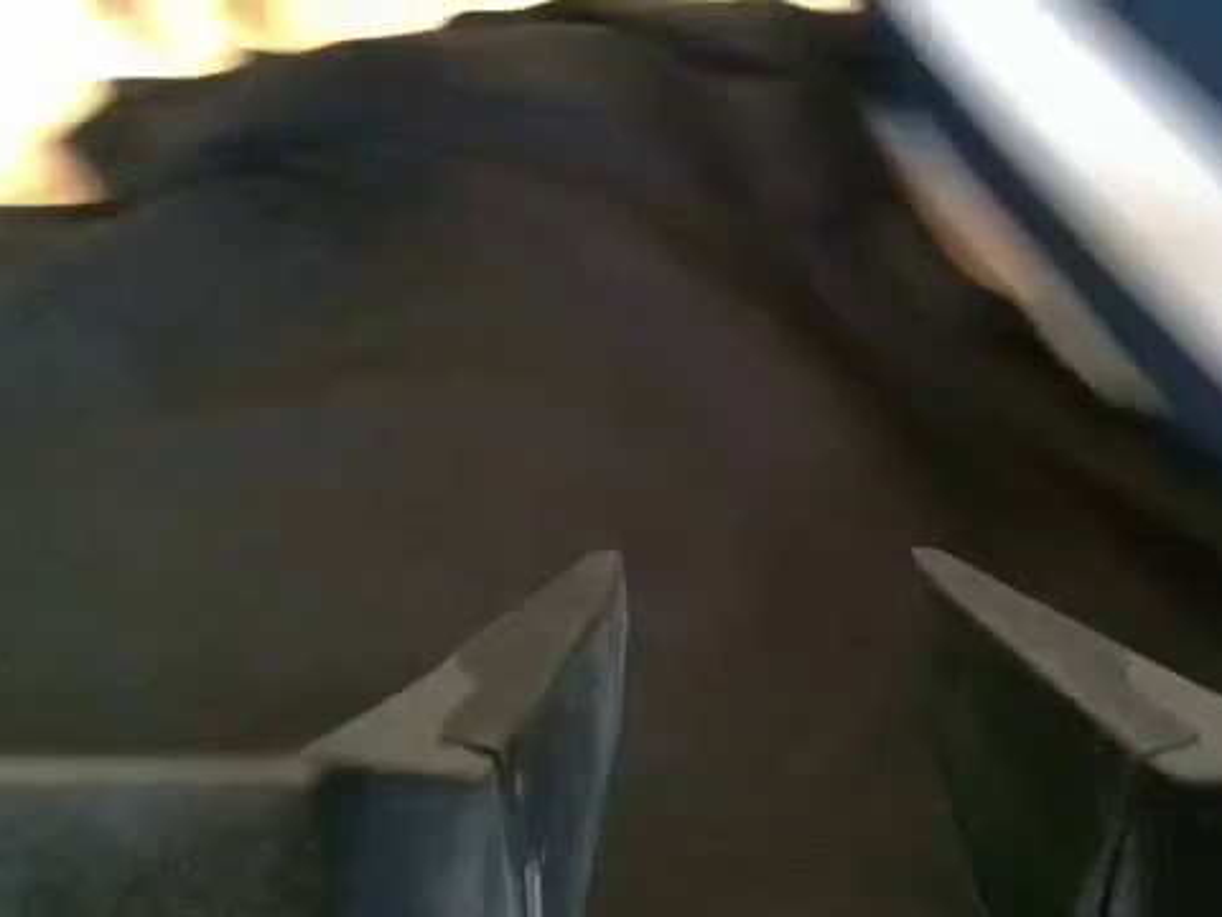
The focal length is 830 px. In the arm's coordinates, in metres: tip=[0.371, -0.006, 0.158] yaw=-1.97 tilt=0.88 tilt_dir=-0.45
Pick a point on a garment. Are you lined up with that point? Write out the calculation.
Garment: pixel (510, 304)
Where the gripper would land if it went straight down: (686, 788)
Offset right in the picture ≈ -0.069 m
Offset up in the picture ≈ 0.175 m
Picture right, in the arm's axes = (cos(yaw), sin(yaw)) = (cos(-1.97), sin(-1.97)) = (-0.389, -0.921)
Picture up, in the arm's axes = (-sin(yaw), cos(yaw)) = (0.921, -0.389)
Move = offset right × picture right + offset up × picture up = -0.069 × (-0.389, -0.921) + 0.175 × (0.921, -0.389) = (0.188, -0.005) m
Target = tip + move = (0.371, -0.006) + (0.188, -0.005) = (0.559, -0.011) m
Length of the move = √(0.188² + (-0.005)²) = 0.188 m
Lined up (within 0.02 m)? 0.188 ≥ 0.02, so no
